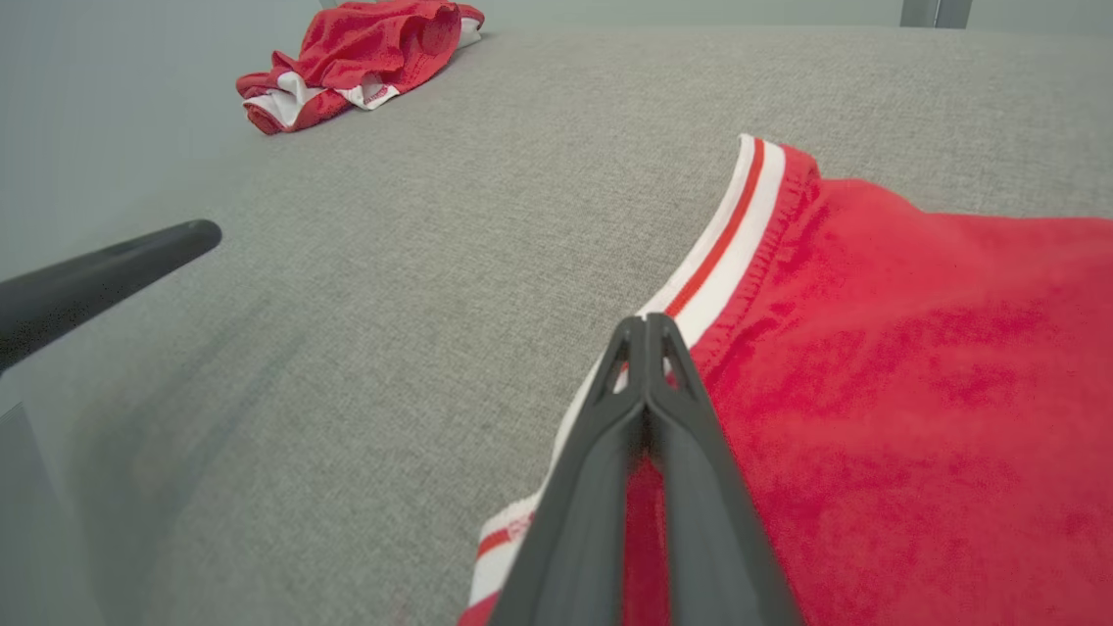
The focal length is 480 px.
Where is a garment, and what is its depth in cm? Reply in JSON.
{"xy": [376, 45], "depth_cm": 38.8}
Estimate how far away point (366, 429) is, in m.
0.16
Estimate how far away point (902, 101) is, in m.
0.22
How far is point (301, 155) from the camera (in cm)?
34.0
